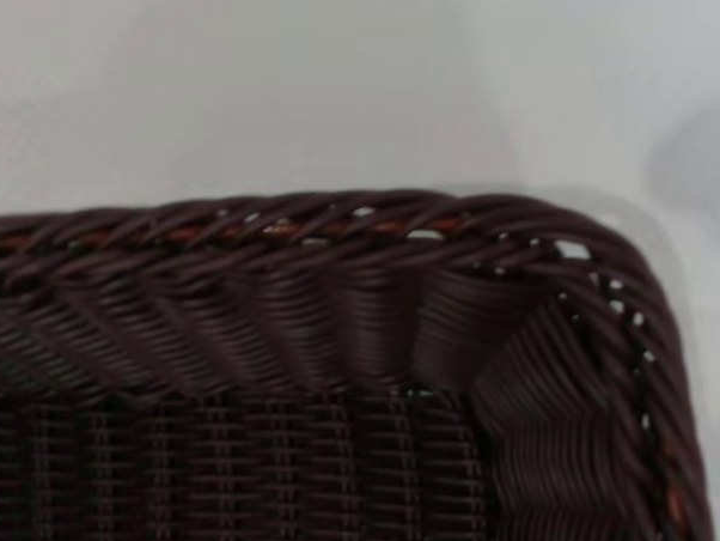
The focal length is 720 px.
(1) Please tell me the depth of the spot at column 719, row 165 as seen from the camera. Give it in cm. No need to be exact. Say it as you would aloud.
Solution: Twenty-eight centimetres
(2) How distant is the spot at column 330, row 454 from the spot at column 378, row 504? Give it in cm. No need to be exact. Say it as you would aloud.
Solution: Three centimetres
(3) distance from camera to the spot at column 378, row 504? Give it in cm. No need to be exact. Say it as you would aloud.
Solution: Twenty-eight centimetres
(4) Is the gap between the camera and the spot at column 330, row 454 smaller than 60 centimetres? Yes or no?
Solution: Yes
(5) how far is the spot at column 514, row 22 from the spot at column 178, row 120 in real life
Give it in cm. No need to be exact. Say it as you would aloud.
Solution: Fourteen centimetres
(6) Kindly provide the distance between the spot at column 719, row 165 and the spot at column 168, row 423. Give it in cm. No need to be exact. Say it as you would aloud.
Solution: Twenty-four centimetres
